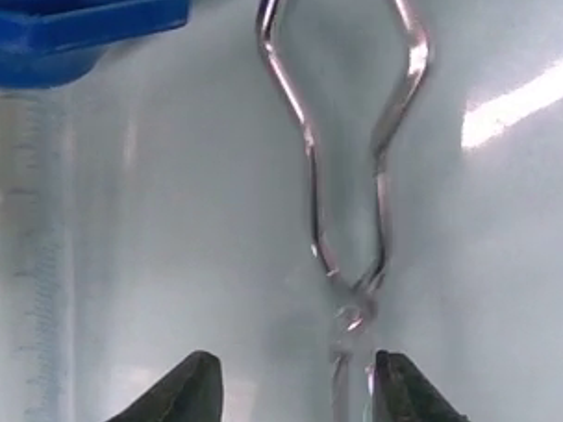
The surface at <375, 49> sits one hundred fifty-six millimetres from the camera.
From the surface at <375, 49> to the surface at <537, 232> it is fifty-one millimetres.
The distance from the camera to the surface at <237, 217> is one hundred seventy-two millimetres.
The camera is separated from the surface at <537, 232> by one hundred sixty-six millimetres.
Judging by eye, the surface at <439, 352> is one hundred eighty millimetres from the camera.
Of the surface at <63, 348> and the surface at <187, 119>, the one with the larger depth is the surface at <63, 348>.
